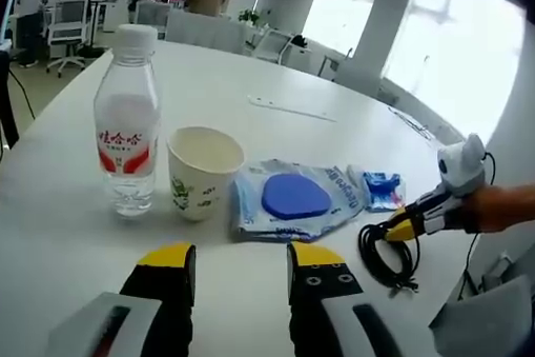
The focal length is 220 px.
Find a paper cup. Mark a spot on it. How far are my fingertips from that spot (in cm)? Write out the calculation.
Where the fingertips would meet: pixel (237, 235), depth ≈ 12.4 cm
Paper cup: pixel (204, 172), depth ≈ 17.8 cm
Forward = object depth − fingertip depth = 17.8 − 12.4 = 5.4 cm
Right of the fingertips ≈ -2.8 cm
Down from the fingertips ≈ -3.2 cm
Distance = √(forward² + right² + down²) = √(5.4² + (-2.8)² + (-3.2)²) = 6.9 cm
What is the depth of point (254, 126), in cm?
44.4
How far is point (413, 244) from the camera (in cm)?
27.7
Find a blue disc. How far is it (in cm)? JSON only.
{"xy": [293, 198], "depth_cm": 28.5}
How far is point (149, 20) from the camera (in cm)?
211.9
